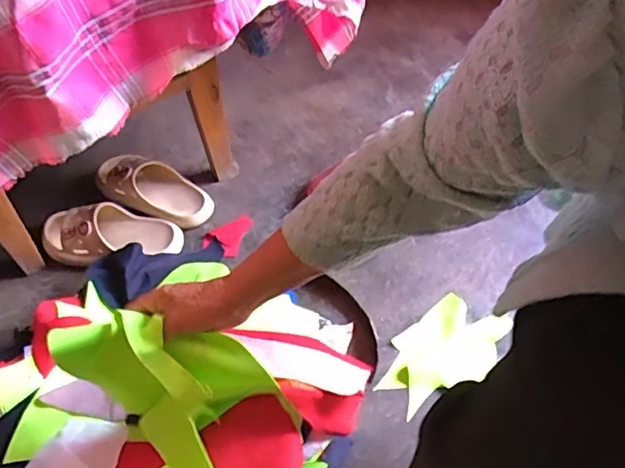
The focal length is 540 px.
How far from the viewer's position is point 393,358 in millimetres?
774

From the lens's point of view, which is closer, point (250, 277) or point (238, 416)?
point (250, 277)

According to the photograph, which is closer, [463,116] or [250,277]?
[463,116]

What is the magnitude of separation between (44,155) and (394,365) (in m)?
0.523

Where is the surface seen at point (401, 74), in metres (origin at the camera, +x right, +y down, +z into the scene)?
(0.191, -0.340, 1.159)

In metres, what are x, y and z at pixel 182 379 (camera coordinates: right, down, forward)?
(-0.126, 0.142, 0.528)

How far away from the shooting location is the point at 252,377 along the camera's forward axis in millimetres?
597

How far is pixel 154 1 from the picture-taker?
1.783ft

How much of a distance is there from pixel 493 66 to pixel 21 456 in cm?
64.6

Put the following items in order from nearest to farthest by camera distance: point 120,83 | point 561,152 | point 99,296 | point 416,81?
point 561,152, point 120,83, point 99,296, point 416,81

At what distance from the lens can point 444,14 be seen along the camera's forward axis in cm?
137.0

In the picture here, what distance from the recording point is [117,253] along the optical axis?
831 millimetres

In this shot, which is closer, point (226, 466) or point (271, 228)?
point (226, 466)

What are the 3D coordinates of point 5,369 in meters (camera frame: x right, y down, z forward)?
(-0.377, 0.166, 0.667)

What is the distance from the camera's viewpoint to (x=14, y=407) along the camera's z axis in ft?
2.106

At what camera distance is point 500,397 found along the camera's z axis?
35.9 cm

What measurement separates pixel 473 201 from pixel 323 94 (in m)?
0.764

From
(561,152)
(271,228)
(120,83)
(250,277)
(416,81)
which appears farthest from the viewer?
(416,81)

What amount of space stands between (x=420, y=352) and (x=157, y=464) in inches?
14.94

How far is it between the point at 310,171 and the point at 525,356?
679 millimetres

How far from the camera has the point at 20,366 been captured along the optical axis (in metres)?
0.669

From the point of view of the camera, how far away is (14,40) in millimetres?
478

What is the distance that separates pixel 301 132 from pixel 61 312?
0.532 metres
